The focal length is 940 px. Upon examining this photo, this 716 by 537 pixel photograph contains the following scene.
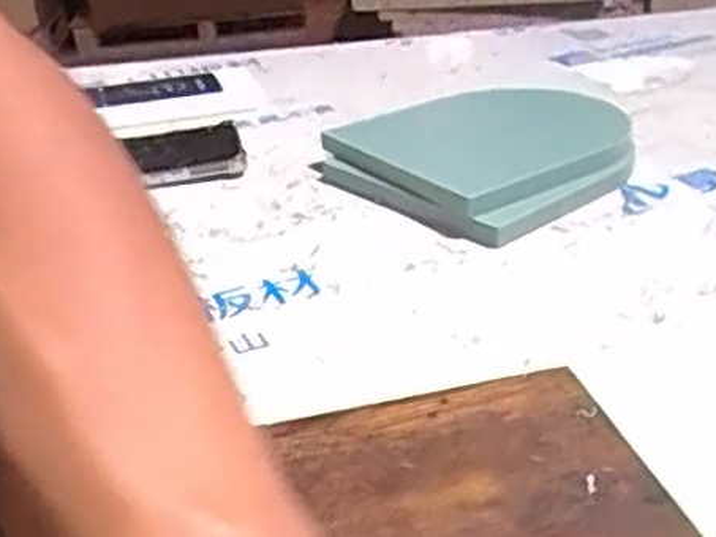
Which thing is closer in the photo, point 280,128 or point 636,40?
point 280,128

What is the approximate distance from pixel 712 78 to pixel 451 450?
1.487 ft

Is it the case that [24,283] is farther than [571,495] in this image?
No

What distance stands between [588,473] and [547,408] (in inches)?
1.63

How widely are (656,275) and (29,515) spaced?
0.32 meters

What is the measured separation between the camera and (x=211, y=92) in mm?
710

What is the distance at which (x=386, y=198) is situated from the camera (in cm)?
54.1

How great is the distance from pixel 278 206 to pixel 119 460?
1.181 ft

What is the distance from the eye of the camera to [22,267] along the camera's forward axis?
22.9 cm

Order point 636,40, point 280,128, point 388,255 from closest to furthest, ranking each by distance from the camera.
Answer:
point 388,255
point 280,128
point 636,40

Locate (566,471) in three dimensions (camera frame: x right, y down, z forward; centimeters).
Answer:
(7.4, 7.2, 33.1)

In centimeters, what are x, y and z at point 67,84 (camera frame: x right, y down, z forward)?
(-8.3, -5.3, 27.4)

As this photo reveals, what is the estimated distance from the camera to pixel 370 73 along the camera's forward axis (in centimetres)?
79.8

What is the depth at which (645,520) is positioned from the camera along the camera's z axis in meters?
0.31

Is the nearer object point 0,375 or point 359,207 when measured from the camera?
point 0,375

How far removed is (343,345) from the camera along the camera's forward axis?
426 mm

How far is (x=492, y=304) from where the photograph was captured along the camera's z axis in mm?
441

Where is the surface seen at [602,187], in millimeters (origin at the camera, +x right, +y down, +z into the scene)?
(142, -47, 540)

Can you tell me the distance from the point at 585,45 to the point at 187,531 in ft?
2.23

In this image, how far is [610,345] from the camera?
1.331 feet

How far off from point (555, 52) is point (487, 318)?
0.44 m

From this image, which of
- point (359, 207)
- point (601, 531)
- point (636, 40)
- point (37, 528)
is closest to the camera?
point (37, 528)

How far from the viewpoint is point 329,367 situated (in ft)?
1.35
